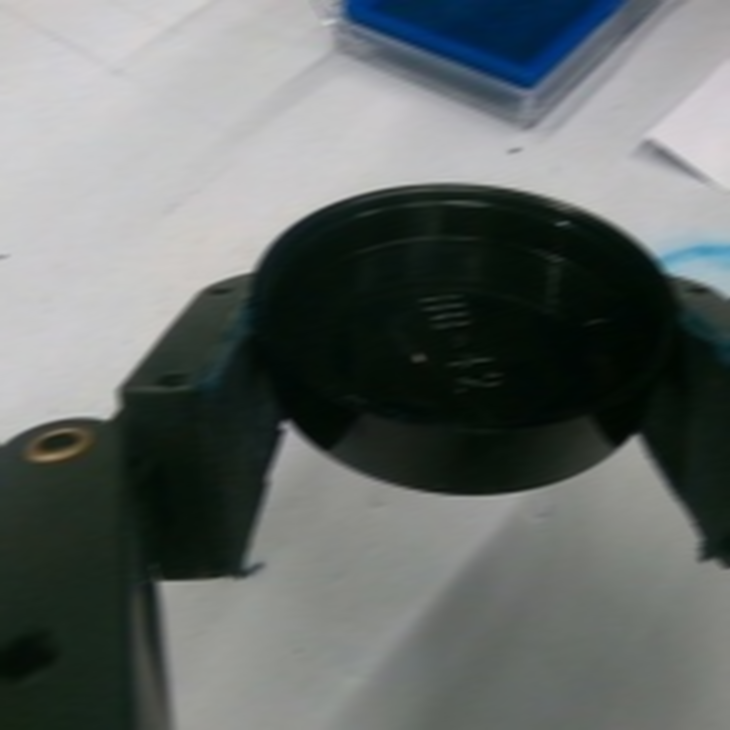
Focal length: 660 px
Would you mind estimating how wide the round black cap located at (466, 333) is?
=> 58 millimeters
